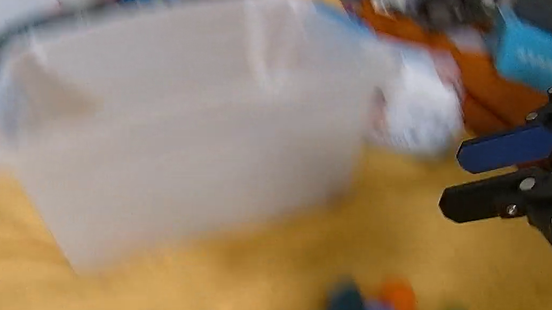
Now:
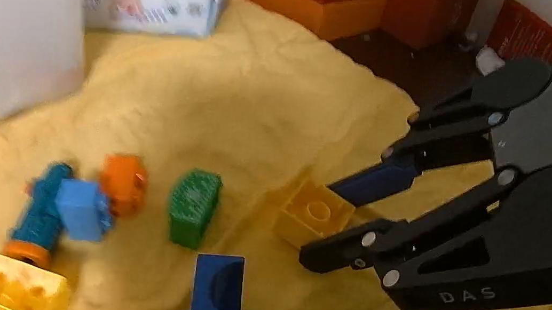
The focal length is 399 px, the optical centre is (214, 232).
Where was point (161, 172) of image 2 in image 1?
[424, 295]
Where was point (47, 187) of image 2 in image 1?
[345, 300]
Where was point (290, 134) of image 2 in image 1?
[510, 270]
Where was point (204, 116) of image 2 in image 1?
[450, 246]
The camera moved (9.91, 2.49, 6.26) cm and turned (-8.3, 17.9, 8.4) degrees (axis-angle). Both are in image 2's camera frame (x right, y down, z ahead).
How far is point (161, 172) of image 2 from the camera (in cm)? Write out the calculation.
Match in image 1: (424, 295)
Lens distortion: too large to triangulate
Depth ≈ 23.3 cm
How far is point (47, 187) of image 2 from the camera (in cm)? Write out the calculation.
Match in image 1: (345, 300)
Lens distortion: too large to triangulate
Depth ≈ 20.4 cm
